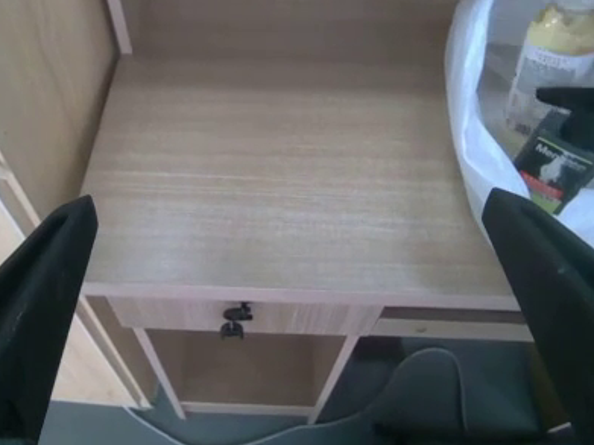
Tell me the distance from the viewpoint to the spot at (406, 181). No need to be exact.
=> 54 cm
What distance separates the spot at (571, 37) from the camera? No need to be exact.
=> 49 cm
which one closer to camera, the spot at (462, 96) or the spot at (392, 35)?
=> the spot at (462, 96)
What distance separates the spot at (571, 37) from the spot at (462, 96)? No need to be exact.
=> 12 cm
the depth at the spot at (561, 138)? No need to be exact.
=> 46 cm
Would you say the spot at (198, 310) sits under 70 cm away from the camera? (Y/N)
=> Y
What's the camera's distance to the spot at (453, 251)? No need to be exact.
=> 50 cm
